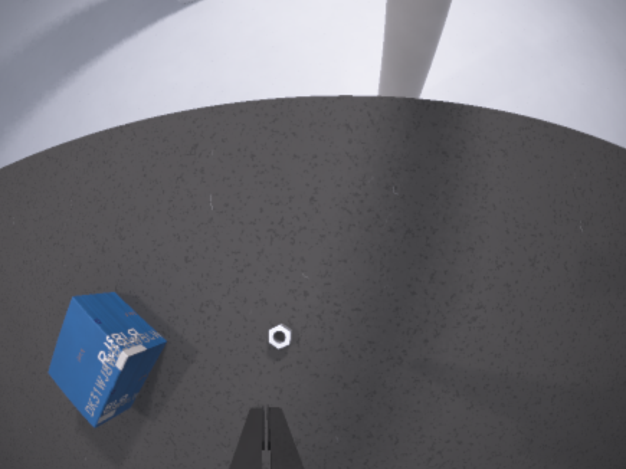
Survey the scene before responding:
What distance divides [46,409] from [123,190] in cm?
26.3

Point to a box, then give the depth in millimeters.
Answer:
(104, 356), 146 millimeters

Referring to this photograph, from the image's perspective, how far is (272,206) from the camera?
191 millimetres

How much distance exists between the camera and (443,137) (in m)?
0.184

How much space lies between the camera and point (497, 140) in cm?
18.0

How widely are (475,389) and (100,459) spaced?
0.338 m

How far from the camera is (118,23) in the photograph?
3.317ft

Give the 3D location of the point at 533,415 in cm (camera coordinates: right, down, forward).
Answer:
(16.8, 12.0, 15.6)

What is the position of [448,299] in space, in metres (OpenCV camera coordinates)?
(0.084, 0.037, 0.173)

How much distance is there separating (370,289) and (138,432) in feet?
0.719

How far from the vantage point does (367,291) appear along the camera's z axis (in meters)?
0.179

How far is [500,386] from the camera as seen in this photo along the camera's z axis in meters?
0.162

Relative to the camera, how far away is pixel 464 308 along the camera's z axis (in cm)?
17.2

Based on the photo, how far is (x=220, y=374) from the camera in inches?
7.22

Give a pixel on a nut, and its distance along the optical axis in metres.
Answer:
(275,340), 0.178 metres

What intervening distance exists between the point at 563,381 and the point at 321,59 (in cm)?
96.7
